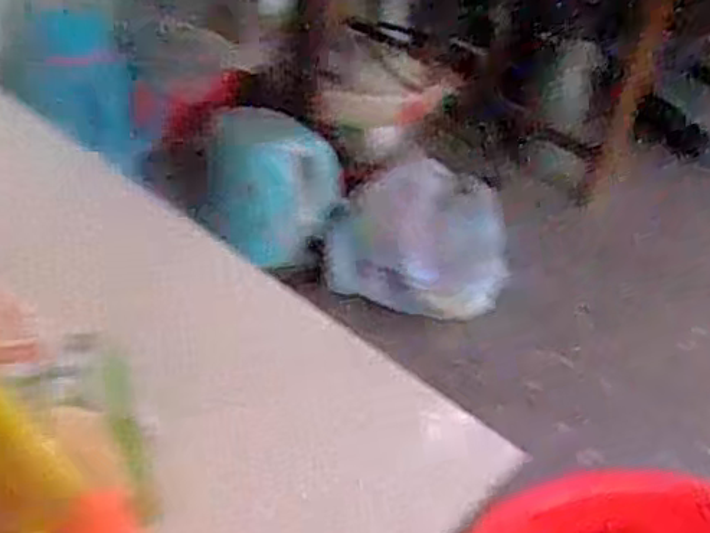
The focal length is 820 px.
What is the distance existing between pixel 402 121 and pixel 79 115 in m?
0.504

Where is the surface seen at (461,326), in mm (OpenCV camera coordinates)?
(181, 101, 1381)

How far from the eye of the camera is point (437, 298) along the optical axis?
4.652ft

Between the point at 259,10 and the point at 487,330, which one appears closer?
the point at 259,10

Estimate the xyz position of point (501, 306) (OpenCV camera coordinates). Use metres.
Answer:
(0.242, 0.065, 1.337)

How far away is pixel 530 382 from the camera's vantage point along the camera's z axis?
132.8cm

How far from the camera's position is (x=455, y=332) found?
139.1cm

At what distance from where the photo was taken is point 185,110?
49.07 inches

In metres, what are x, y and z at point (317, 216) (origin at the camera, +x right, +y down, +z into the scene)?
(-0.061, -0.081, 1.338)

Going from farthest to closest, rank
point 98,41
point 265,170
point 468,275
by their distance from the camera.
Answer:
1. point 468,275
2. point 265,170
3. point 98,41

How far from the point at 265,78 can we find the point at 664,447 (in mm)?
826

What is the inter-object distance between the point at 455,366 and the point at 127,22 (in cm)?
75.1

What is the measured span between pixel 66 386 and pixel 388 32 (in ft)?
3.163

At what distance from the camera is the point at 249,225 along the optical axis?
52.07 inches

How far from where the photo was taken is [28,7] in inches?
43.02

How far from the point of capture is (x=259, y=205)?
1.316m

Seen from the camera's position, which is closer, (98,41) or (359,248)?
(98,41)

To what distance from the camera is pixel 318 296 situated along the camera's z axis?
54.71 inches

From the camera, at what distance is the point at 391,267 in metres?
1.393

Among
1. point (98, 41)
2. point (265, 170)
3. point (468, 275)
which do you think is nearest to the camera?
point (98, 41)

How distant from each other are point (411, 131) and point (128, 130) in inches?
18.01

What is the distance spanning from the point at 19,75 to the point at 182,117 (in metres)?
0.236
